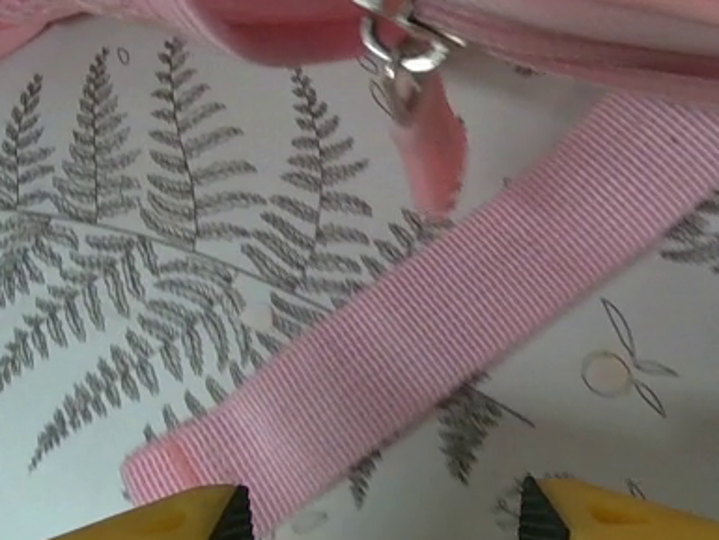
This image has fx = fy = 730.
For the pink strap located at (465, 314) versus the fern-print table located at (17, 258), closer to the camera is the pink strap.
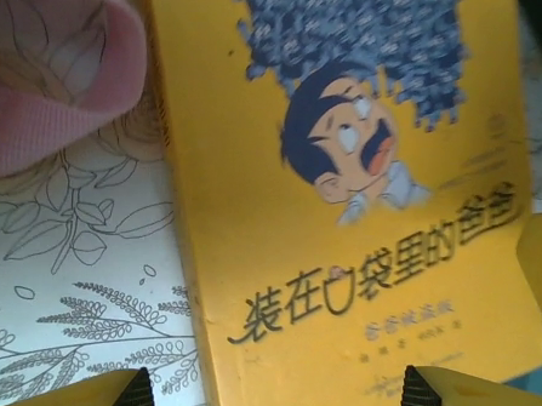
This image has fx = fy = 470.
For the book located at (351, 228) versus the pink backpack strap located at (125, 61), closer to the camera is the pink backpack strap.
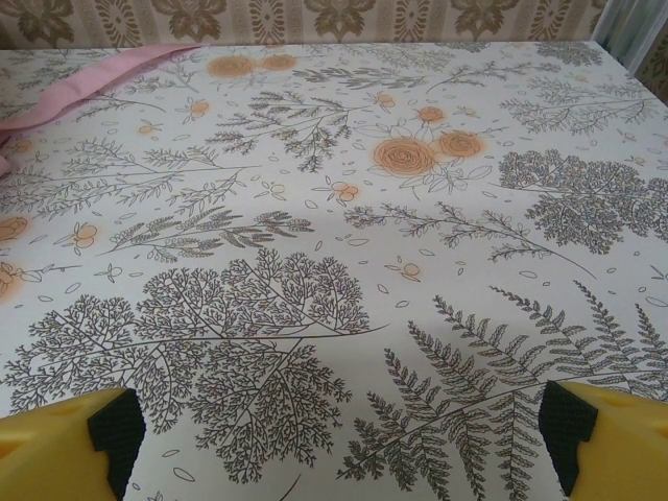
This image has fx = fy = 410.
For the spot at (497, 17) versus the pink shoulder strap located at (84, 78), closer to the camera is the pink shoulder strap located at (84, 78).
